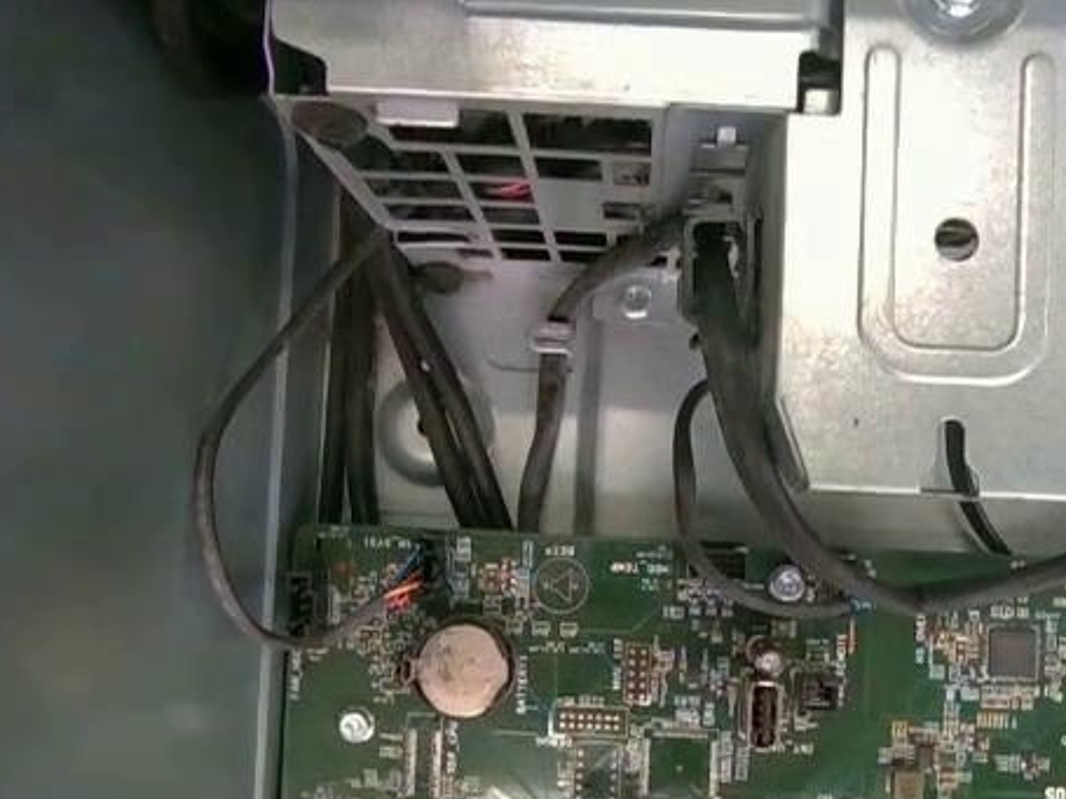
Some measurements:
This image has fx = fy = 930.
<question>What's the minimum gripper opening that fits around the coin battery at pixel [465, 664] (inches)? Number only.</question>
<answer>0.8</answer>
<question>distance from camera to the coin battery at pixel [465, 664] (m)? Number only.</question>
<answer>0.201</answer>
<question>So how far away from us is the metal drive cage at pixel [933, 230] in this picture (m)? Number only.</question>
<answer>0.128</answer>
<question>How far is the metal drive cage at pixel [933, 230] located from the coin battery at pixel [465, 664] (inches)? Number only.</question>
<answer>5.1</answer>
